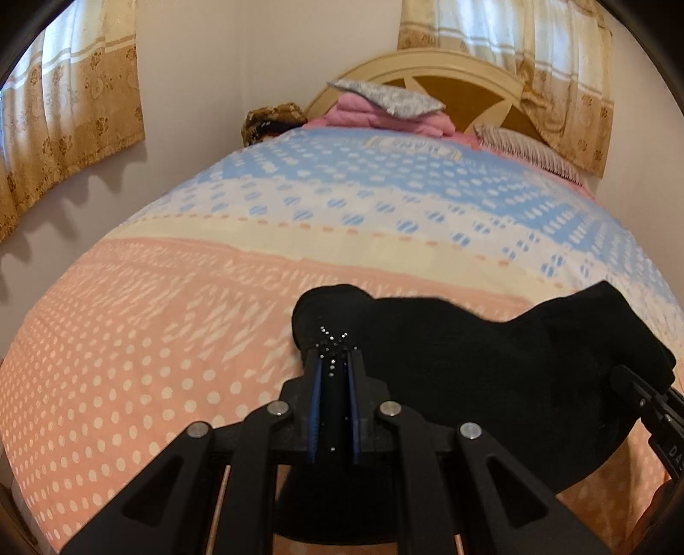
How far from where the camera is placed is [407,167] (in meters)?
0.54

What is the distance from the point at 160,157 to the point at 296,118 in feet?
2.58

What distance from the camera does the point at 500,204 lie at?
425 mm

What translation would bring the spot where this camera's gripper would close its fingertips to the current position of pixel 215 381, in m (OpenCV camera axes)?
(-0.084, 0.030, 0.035)

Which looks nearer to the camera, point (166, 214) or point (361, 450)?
point (361, 450)

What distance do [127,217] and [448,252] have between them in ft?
4.56

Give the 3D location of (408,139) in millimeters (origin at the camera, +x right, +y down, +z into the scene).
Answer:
(278, -558, 819)

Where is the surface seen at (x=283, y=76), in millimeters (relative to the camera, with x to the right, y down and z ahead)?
(-332, -1427, 1277)

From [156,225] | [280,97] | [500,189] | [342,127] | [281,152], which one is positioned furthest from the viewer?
[280,97]

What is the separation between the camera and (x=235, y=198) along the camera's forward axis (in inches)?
15.54

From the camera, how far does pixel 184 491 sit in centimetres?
4.0

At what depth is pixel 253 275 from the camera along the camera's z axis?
0.830 feet

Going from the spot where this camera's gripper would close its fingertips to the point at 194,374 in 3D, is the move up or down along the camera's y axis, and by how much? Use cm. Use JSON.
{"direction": "down", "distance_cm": 2.7}

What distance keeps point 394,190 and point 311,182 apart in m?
0.15

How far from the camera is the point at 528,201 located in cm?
47.0

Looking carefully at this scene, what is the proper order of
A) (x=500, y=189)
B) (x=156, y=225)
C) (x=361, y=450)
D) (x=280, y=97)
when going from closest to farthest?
(x=361, y=450) < (x=156, y=225) < (x=500, y=189) < (x=280, y=97)

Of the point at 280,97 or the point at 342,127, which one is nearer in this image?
the point at 342,127

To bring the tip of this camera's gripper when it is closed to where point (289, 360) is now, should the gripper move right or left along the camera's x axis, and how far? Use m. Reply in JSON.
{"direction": "left", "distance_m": 0.032}

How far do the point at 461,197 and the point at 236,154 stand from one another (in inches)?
26.04

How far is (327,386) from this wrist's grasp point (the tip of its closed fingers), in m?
0.02

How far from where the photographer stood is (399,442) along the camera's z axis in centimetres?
6.2

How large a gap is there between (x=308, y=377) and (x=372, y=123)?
3.911 ft

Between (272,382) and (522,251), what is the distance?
35.7 centimetres

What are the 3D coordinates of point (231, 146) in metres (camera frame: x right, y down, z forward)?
(-0.690, -0.985, 1.484)

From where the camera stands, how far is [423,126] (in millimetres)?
941

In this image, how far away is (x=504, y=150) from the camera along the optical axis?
3.150 ft

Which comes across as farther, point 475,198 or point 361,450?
point 475,198
